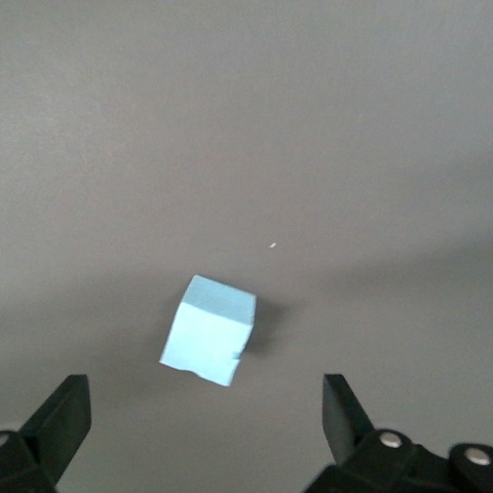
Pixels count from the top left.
<question>Can you tell whether the light blue block is broader than 4 cm? Write 1 for yes and 0 for no.</question>
<answer>1</answer>
<question>Estimate the camera's range to the light blue block.</question>
<answer>It's roughly 30 cm from the lens.</answer>
